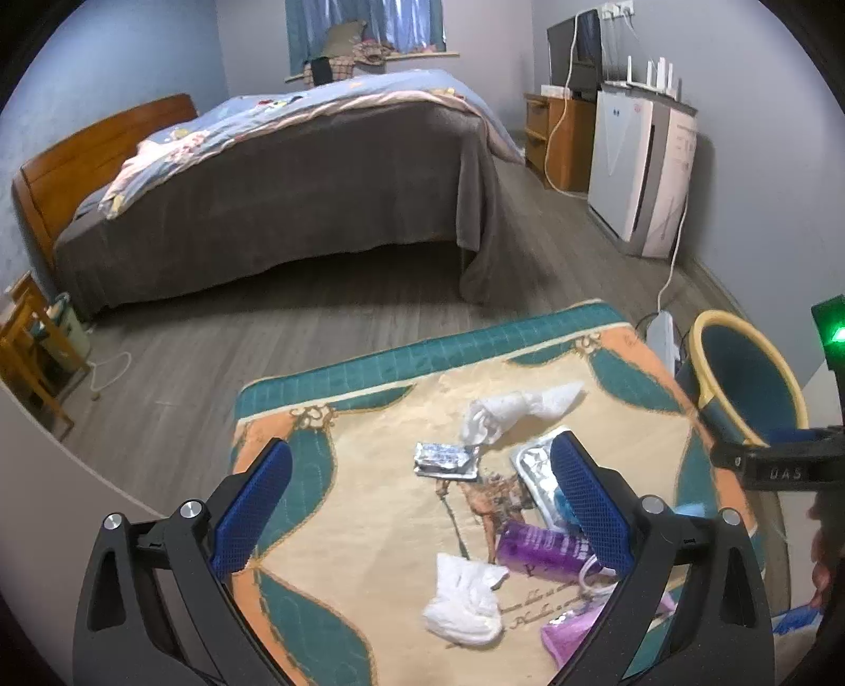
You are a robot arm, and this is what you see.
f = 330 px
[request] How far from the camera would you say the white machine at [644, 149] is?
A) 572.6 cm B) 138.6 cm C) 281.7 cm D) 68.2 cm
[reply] D
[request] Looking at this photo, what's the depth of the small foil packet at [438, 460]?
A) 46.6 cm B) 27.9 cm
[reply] B
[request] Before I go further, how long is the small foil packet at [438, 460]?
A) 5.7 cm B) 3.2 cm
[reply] A
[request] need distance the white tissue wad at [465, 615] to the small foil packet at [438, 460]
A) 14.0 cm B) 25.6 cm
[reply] A
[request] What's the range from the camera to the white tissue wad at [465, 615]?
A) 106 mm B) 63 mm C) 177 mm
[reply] C
